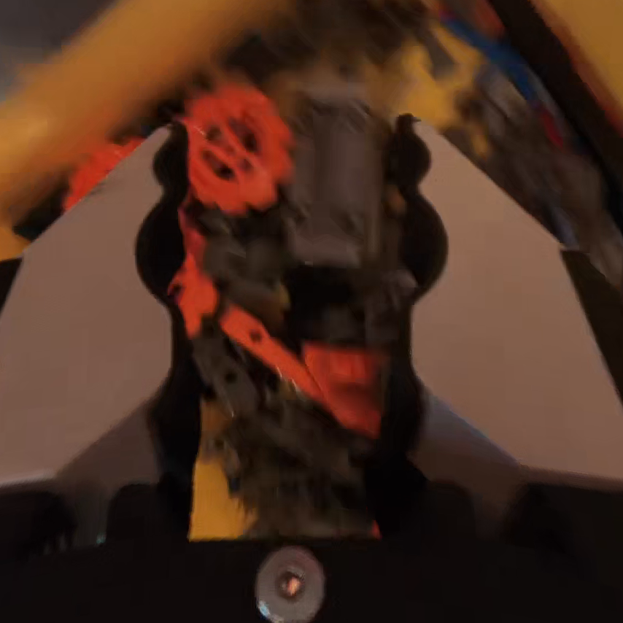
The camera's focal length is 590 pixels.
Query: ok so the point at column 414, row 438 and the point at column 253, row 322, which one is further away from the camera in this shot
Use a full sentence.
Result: From the camera's viewpoint, the farther of the point at column 414, row 438 and the point at column 253, row 322 is the point at column 253, row 322.
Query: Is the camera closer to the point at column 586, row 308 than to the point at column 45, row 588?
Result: no
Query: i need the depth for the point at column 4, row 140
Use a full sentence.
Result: In camera coordinates, the point at column 4, row 140 has a depth of 15.1cm.
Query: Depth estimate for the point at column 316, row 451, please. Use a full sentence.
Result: From the viewpoint of this photo, the point at column 316, row 451 is 21.0cm away.
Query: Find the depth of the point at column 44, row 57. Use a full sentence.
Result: Seen from the camera, the point at column 44, row 57 lies at a depth of 18.8cm.
